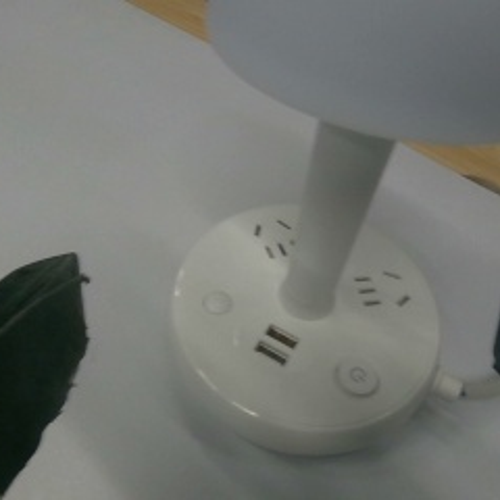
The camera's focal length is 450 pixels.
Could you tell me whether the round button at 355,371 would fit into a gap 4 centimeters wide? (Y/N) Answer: Y.
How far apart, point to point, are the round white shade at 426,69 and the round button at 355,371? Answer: 12.1 centimeters.
